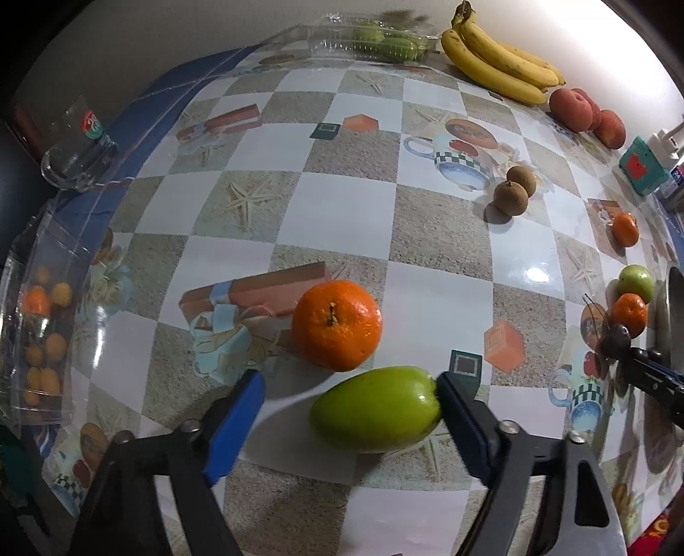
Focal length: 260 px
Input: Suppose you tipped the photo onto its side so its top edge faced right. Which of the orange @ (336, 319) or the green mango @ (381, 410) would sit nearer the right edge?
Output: The orange.
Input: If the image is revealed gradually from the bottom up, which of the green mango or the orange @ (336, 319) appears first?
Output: The green mango.
